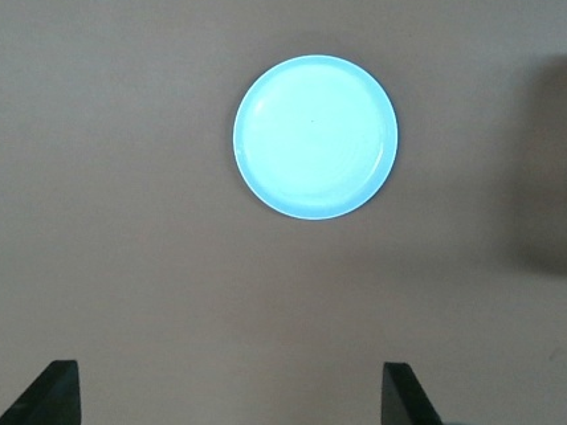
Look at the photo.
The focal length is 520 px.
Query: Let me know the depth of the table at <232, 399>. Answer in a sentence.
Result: The table at <232, 399> appears at a camera distance of 0.66 m.
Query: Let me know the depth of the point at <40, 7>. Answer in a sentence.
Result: The point at <40, 7> appears at a camera distance of 0.58 m.
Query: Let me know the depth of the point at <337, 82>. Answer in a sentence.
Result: The point at <337, 82> appears at a camera distance of 0.58 m.
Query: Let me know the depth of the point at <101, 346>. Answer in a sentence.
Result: The point at <101, 346> appears at a camera distance of 0.65 m.
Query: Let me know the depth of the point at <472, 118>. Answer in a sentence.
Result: The point at <472, 118> appears at a camera distance of 0.59 m.
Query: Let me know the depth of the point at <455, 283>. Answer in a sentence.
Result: The point at <455, 283> appears at a camera distance of 0.63 m.
